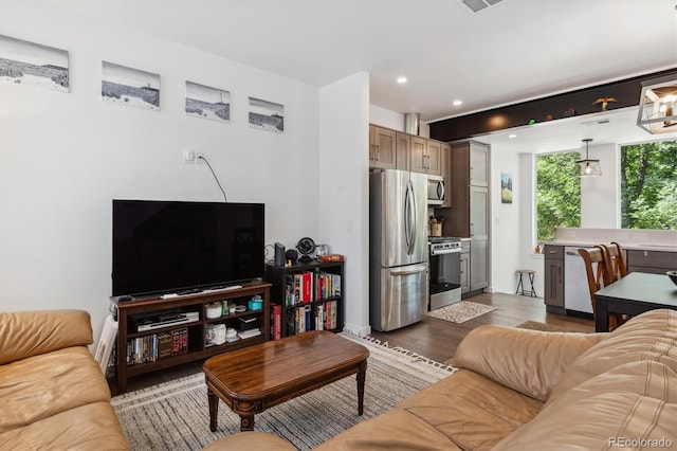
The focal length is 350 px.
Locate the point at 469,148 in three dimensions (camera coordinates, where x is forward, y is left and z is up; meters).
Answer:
(5.48, -2.06, 1.21)

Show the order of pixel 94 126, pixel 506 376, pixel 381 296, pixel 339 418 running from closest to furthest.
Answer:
pixel 506 376 → pixel 339 418 → pixel 94 126 → pixel 381 296

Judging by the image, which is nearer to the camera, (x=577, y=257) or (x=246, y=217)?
(x=246, y=217)

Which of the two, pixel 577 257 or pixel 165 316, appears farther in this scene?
pixel 577 257

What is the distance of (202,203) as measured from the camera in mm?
2961

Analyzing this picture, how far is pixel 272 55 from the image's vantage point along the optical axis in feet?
11.1

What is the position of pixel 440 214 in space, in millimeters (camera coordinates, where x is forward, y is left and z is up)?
(5887, -1728, 188)

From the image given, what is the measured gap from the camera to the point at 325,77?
389 cm

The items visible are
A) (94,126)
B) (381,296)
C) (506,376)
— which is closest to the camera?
(506,376)

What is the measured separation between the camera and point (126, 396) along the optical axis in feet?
7.95

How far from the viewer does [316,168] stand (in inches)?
164

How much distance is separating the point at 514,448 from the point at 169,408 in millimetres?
2234

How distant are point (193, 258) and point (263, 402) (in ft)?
5.30

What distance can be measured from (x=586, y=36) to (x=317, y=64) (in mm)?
2423

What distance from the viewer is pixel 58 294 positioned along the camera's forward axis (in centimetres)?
258

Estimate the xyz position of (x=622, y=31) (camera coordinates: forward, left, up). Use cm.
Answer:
(293, -239, 164)

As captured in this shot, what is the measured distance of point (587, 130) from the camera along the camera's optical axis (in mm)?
4848

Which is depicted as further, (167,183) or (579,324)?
(579,324)

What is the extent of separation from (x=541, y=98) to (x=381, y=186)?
99.6 inches

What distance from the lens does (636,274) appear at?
2826mm

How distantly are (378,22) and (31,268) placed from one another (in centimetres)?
319

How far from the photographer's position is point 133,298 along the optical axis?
8.60 ft

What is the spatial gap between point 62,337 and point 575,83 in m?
5.32
